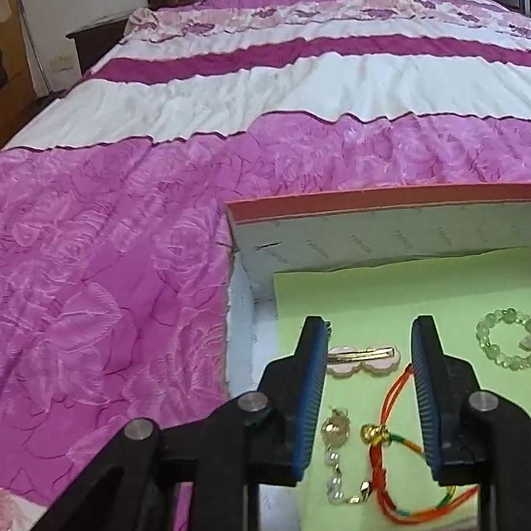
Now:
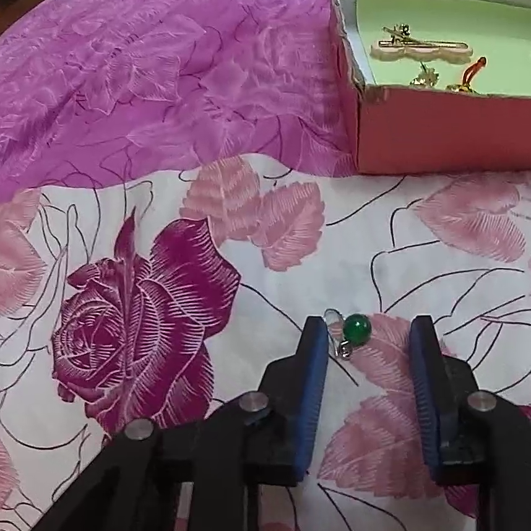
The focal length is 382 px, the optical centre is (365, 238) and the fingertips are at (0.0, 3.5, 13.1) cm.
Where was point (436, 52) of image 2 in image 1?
[356, 368]
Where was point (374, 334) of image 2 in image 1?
out of view
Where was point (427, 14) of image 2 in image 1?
[355, 295]
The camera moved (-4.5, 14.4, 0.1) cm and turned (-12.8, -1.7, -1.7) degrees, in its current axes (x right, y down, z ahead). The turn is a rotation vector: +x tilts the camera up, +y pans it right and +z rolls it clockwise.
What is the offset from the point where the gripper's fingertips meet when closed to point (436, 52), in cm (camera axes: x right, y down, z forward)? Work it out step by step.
In image 1: (356, 368)
Lens distortion: too large to triangulate
Depth: about 21.9 cm
Right of the camera: about 4.5 cm
Down from the camera: about -11.8 cm
Offset = (right, down, depth) - fingertips = (4.5, -11.8, 21.9) - (0.0, 3.5, 13.1) = (4.5, -15.3, 8.8) cm
Is that point where the fingertips would close? no
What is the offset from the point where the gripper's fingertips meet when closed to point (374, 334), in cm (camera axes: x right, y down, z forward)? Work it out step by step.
In image 1: out of view, so can't triangulate
Depth: about 12.5 cm
Right of the camera = (x - centre x) * depth / focal length = (374 - 365) * 12.5 / 382 = 0.3 cm
Down from the camera = (y - centre y) * depth / focal length = (334 - 238) * 12.5 / 382 = 3.1 cm
Offset = (right, down, depth) - fingertips = (0.3, 3.1, 12.5) - (0.0, 3.5, 13.1) = (0.3, -0.4, -0.6) cm
Is that point where the fingertips would close? yes
